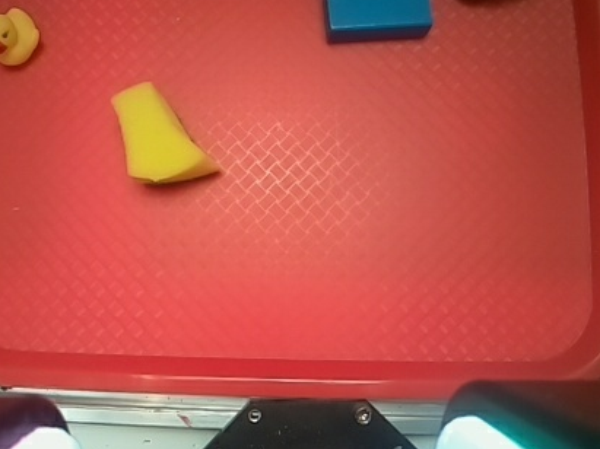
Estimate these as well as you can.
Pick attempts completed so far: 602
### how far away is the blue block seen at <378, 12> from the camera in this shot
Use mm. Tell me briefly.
The camera is 294 millimeters from the blue block seen at <378, 12>.

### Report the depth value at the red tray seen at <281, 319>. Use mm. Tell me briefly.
It's about 277 millimeters away.

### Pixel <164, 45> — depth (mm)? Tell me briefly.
Roughly 297 millimeters from the viewpoint.

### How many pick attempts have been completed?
602 attempts

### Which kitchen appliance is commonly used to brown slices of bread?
A toaster

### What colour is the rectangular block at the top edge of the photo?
Blue

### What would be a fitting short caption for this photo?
Small objects on a tray

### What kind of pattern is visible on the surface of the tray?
A woven, crisscross texture

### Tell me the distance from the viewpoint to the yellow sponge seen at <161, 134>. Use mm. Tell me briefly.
Approximately 258 millimeters.

